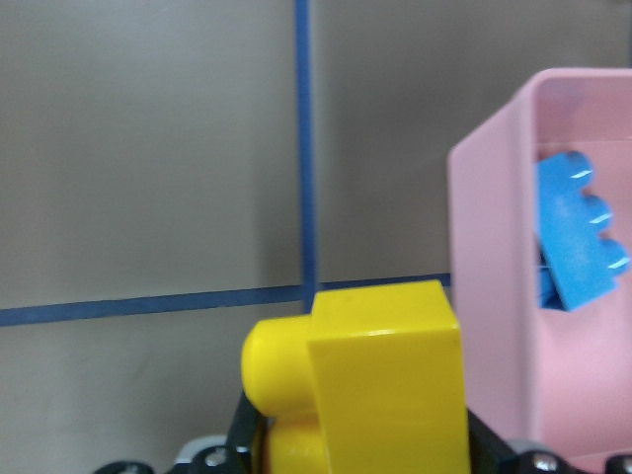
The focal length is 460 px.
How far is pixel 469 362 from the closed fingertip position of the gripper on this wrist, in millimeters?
152

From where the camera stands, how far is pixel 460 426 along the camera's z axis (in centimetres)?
11.4

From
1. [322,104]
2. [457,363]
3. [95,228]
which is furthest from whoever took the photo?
[322,104]

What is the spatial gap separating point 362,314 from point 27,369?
9.67 inches

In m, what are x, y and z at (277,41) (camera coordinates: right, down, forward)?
(-0.026, -0.129, 0.299)

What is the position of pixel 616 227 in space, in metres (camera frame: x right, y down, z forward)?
(0.213, -0.008, 0.326)

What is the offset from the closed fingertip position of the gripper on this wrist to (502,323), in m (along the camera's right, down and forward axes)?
(0.083, -0.013, 0.078)

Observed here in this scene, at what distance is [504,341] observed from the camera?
0.778 feet

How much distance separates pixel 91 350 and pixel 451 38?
0.310m

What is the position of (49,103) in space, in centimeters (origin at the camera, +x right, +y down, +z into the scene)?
(-16.3, -8.2, 27.7)

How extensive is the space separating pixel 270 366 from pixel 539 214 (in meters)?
0.223

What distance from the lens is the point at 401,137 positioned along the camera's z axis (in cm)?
30.8

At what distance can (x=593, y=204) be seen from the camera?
0.290m

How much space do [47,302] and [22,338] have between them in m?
0.025

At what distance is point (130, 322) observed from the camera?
0.280m

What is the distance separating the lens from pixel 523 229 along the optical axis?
0.212 metres

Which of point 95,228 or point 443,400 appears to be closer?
point 443,400

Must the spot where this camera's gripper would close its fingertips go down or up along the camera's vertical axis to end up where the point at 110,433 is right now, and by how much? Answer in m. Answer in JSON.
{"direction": "down", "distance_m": 0.060}

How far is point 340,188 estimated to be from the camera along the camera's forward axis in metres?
0.301

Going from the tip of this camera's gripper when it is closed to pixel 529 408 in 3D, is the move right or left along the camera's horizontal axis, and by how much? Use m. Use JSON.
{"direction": "right", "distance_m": 0.086}

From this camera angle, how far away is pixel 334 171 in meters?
0.301

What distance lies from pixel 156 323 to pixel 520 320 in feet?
0.677

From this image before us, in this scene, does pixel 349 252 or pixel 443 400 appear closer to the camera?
pixel 443 400

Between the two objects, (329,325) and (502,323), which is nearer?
(329,325)

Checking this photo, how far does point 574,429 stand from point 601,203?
15.6 centimetres

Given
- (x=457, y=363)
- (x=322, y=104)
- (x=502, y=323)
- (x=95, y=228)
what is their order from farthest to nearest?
(x=322, y=104), (x=95, y=228), (x=502, y=323), (x=457, y=363)

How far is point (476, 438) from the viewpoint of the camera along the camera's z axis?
11.2 centimetres
